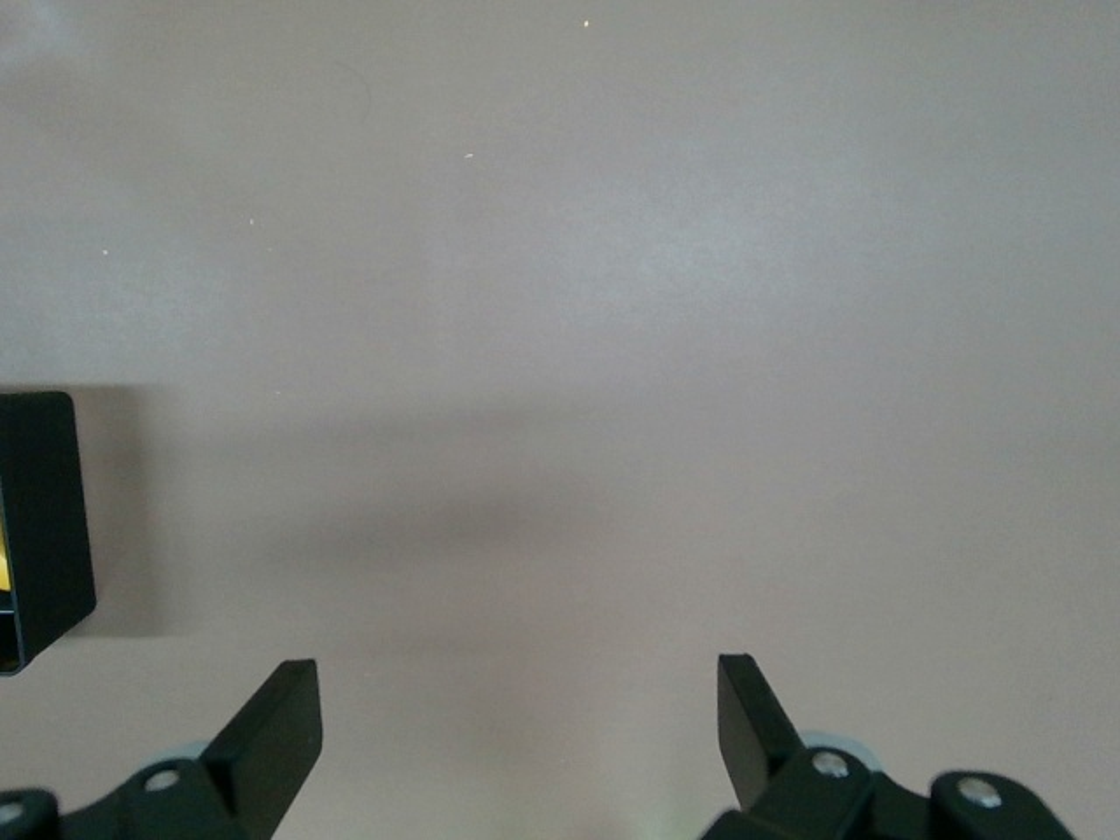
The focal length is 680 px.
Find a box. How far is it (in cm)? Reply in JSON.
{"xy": [37, 524], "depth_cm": 58.4}
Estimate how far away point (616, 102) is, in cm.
58.9
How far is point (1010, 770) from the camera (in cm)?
67.6
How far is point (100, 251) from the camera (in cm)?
62.0
